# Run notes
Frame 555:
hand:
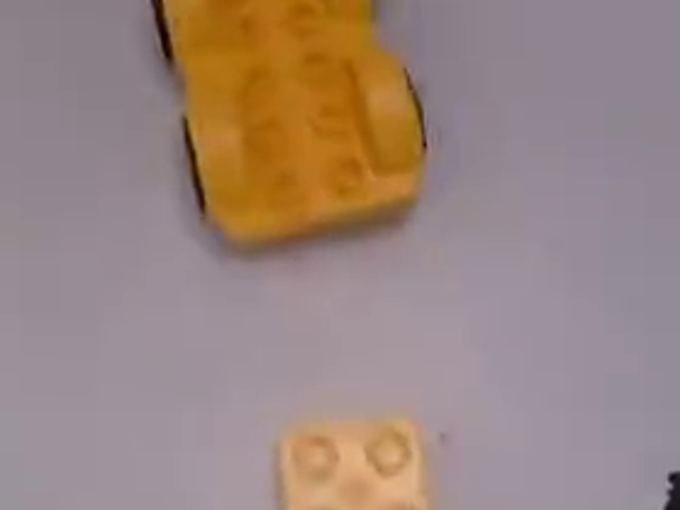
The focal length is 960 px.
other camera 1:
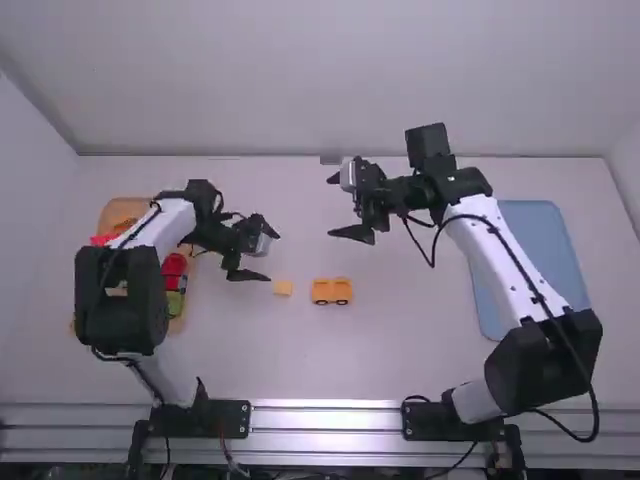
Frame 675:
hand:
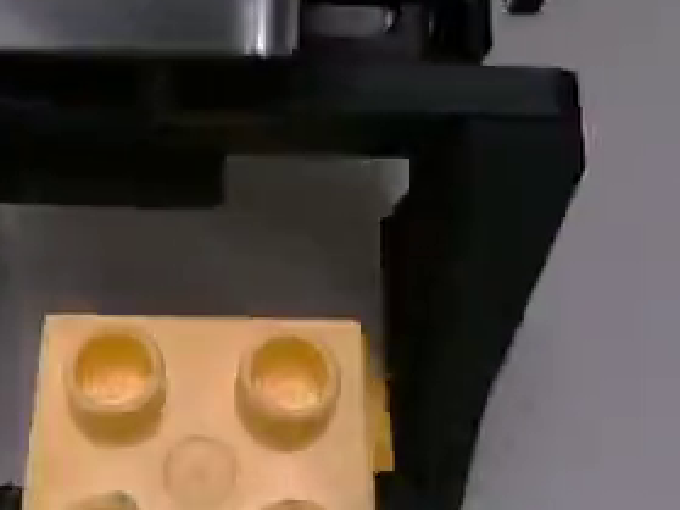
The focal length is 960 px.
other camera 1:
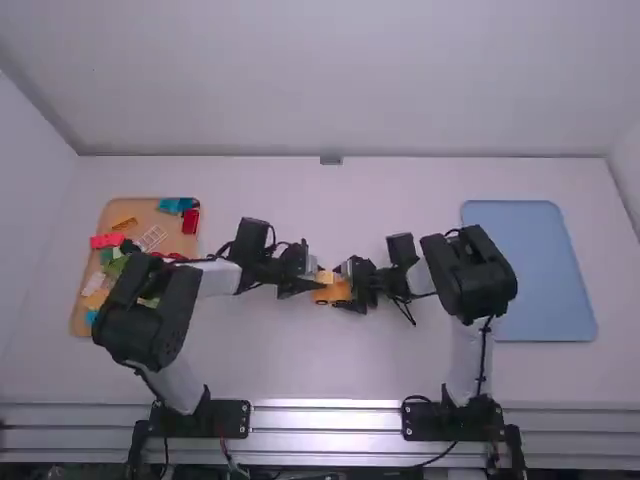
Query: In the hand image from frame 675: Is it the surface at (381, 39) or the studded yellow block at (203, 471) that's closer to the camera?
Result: the studded yellow block at (203, 471)
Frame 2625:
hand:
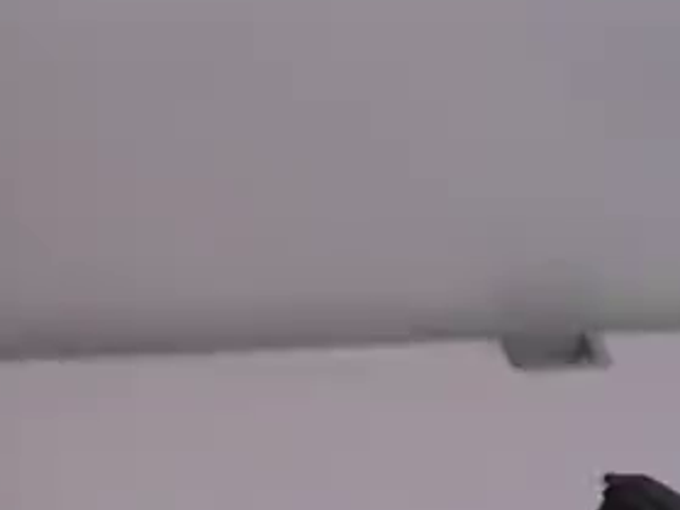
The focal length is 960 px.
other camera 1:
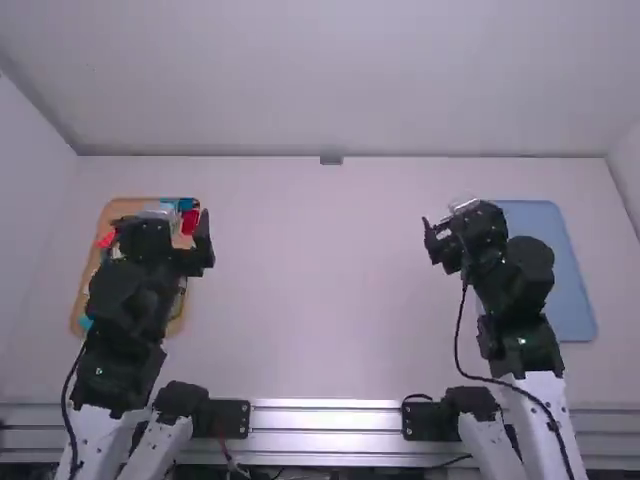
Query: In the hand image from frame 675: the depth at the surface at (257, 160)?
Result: about 238 millimetres
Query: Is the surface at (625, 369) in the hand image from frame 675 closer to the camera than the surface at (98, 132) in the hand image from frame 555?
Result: yes
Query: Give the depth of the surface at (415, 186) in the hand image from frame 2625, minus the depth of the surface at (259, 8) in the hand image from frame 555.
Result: 370 millimetres
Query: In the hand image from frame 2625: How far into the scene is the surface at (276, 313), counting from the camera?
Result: about 666 millimetres
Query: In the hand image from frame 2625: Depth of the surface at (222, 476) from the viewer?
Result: about 565 millimetres
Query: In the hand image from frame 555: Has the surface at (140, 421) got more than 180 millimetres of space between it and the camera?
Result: yes
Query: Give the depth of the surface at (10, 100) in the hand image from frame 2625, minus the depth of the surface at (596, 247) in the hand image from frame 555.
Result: 285 millimetres
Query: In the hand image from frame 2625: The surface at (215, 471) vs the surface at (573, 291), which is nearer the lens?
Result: the surface at (215, 471)
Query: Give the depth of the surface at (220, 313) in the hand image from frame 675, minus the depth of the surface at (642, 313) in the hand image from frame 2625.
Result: -505 millimetres
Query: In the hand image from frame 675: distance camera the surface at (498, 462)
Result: about 198 millimetres
